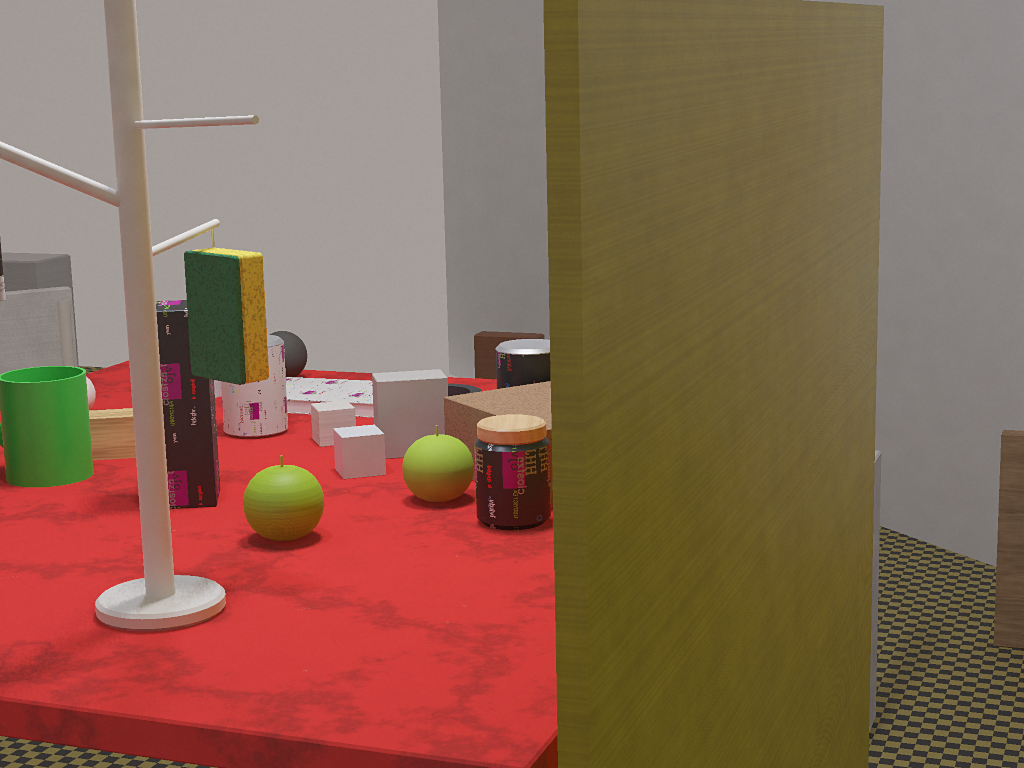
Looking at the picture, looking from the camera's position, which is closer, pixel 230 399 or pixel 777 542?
pixel 777 542

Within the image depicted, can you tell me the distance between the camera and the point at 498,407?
5.533 ft

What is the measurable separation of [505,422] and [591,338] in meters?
0.579

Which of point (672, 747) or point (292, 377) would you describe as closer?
point (672, 747)

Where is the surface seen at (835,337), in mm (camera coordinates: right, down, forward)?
(339, -49, 1759)

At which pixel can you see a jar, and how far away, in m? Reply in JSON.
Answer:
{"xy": [512, 472], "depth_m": 1.519}

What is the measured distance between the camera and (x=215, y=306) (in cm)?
137.9

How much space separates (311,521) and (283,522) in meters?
0.027

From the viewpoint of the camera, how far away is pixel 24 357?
3.786 metres

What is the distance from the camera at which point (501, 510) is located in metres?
1.528

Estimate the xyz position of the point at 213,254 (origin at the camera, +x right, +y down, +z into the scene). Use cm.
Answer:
(-24.4, -10.6, 137.1)

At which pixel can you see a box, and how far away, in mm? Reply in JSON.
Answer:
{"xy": [408, 407], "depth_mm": 1803}

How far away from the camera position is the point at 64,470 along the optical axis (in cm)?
173.2

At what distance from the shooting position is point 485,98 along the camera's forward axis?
21.368 feet

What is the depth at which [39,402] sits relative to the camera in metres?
1.710

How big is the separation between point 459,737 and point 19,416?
0.811 m

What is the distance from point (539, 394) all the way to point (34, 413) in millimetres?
517

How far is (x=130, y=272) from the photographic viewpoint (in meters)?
1.275

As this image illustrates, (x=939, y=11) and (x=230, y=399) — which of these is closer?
(x=230, y=399)
